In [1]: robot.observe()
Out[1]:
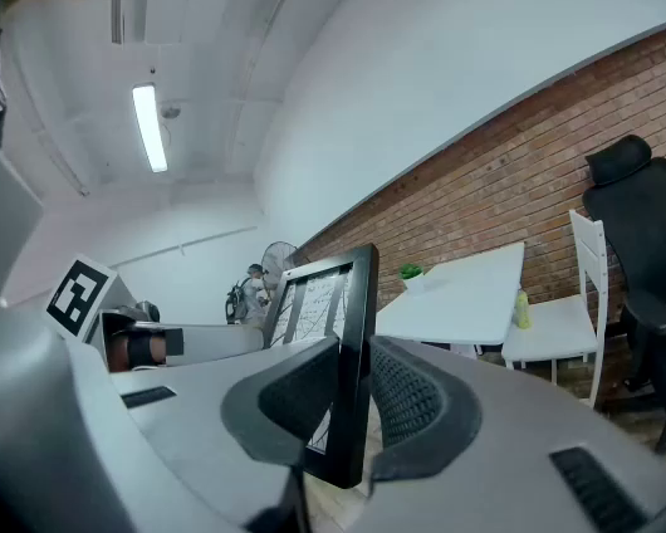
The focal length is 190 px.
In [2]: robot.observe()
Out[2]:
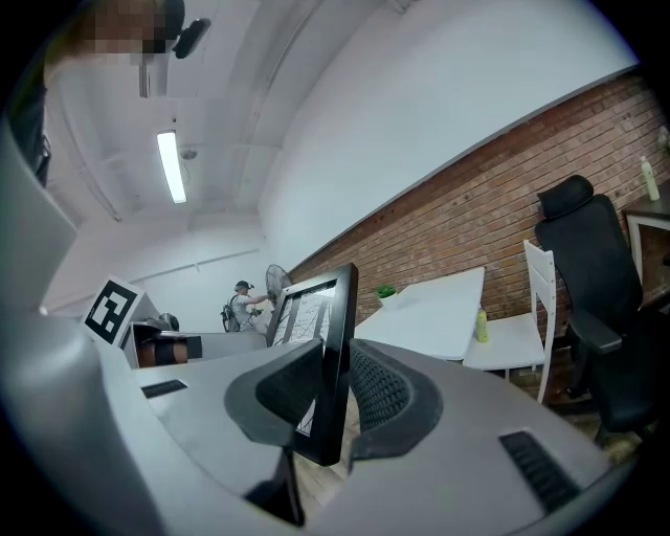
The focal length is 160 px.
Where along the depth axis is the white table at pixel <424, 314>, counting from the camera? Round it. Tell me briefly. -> Somewhere near 65 centimetres.
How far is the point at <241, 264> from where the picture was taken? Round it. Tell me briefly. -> That's 293 centimetres.
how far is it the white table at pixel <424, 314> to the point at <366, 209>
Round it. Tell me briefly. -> About 92 centimetres.
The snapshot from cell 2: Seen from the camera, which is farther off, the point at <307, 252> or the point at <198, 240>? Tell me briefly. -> The point at <198, 240> is deeper.
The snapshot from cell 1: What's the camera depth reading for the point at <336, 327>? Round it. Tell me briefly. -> The camera is 12 centimetres from the point at <336, 327>.
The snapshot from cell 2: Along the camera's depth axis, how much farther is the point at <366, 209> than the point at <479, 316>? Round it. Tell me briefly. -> Around 64 centimetres deeper.
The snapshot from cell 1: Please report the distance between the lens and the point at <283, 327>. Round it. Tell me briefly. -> Approximately 15 centimetres.
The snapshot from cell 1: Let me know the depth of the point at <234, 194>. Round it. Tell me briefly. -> About 322 centimetres.
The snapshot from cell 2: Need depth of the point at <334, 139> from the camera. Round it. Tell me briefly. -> Roughly 127 centimetres.
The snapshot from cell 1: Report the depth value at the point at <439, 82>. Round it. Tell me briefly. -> About 65 centimetres from the camera.
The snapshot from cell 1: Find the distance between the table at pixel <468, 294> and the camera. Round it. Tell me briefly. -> Approximately 62 centimetres.
